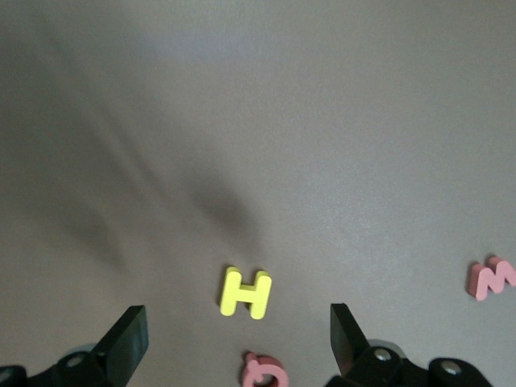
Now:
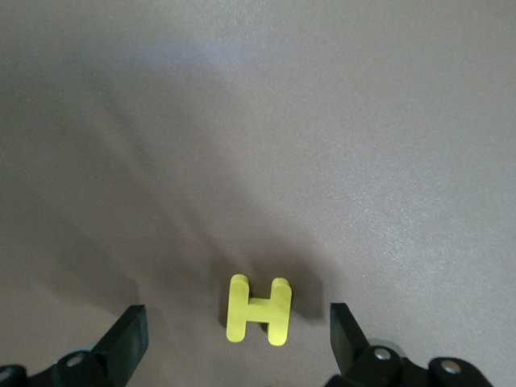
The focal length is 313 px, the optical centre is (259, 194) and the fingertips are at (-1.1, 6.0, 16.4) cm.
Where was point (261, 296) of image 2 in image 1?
[248, 283]
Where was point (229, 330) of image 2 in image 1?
[223, 307]
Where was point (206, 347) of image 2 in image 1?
[203, 319]
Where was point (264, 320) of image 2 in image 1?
[249, 301]
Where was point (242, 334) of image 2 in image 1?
[232, 310]
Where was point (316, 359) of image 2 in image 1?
[282, 331]
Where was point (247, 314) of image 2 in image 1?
[237, 295]
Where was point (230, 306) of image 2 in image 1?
[225, 290]
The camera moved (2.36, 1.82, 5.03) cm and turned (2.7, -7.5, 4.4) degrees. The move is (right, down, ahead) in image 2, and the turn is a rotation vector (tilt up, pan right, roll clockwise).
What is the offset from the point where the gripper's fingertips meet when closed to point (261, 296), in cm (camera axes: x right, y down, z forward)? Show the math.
Match in image 1: (248, 283)
Lens distortion: small
Corrected for the turn = (248, 283) rotated by (-2.7, 7.5, -4.4) degrees = (297, 299)
Disparity in x = 297 − 261 = 36 px
Pixels from centre = 297 − 259 = 38 px
Depth = (focal length × move right − pixels from centre × move ahead) ÷ disparity = (313 × 2.36 − 38 × 5.03) ÷ 36 = (738.68 − 191.14) ÷ 36 = 547.54 ÷ 36 = 15.2 cm
Right of the camera = (x − centre x) × depth ÷ focal length = (261 − 259) × 15.2 ÷ 313 = 0.1 cm
Down from the camera = (y − centre y) × depth ÷ focal length = (296 − 194) × 15.2 ÷ 313 = 5.0 cm
Offset = (right, down, depth) − fingertips = (0.1, 5.0, 15.2) − (-1.1, 6.0, 16.4) = (1.2, -1.0, -1.2) cm
Would closing now pinch that exact spot? maybe
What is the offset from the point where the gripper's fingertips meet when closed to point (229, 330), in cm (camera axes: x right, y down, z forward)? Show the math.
Match in image 1: (223, 307)
Lens distortion: small
Corrected for the turn = (223, 307) rotated by (-2.7, 7.5, -4.4) degrees = (273, 324)
Disparity in x = 273 − 229 = 44 px
Pixels from centre = 273 − 259 = 14 px
Depth = (focal length × move right − pixels from centre × move ahead) ÷ disparity = (313 × 2.36 − 14 × 5.03) ÷ 44 = (738.68 − 70.42) ÷ 44 = 668.26 ÷ 44 = 15.2 cm
Right of the camera = (x − centre x) × depth ÷ focal length = (229 − 259) × 15.2 ÷ 313 = -1.5 cm
Down from the camera = (y − centre y) × depth ÷ focal length = (330 − 194) × 15.2 ÷ 313 = 6.6 cm
Offset = (right, down, depth) − fingertips = (-1.5, 6.6, 15.2) − (-1.1, 6.0, 16.4) = (-0.4, 0.6, -1.2) cm
Would closing now pinch that exact spot? yes
